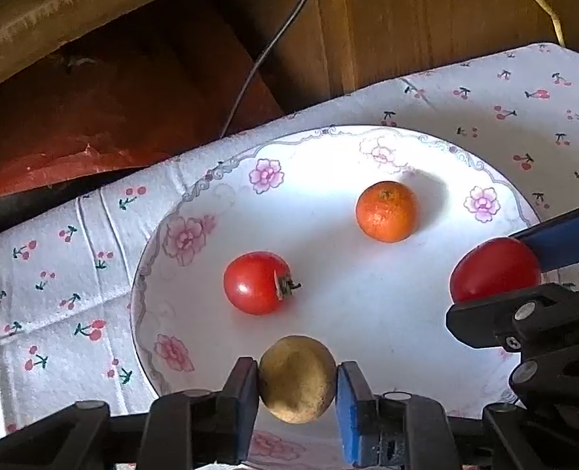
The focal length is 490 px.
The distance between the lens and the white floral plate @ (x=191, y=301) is 22 cm.
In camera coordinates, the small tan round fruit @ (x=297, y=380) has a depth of 15 cm.
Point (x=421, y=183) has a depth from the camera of 25 cm.
